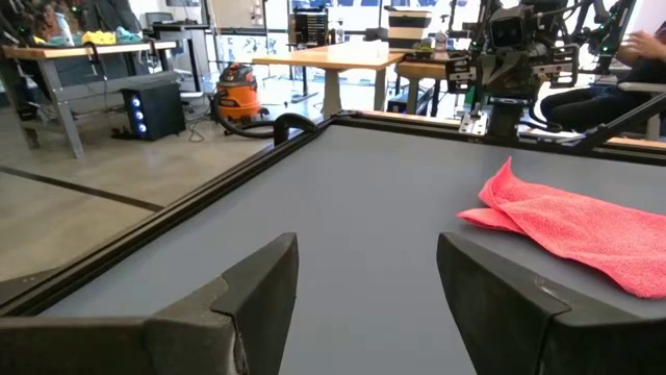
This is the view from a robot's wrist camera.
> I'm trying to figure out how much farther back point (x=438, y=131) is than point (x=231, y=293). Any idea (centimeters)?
62.2 centimetres
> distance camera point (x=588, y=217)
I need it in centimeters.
39.0 centimetres
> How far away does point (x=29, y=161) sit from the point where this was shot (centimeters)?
239.2 centimetres
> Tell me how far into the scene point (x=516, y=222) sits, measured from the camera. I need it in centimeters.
37.4 centimetres
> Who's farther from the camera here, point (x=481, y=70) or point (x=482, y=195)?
point (x=481, y=70)
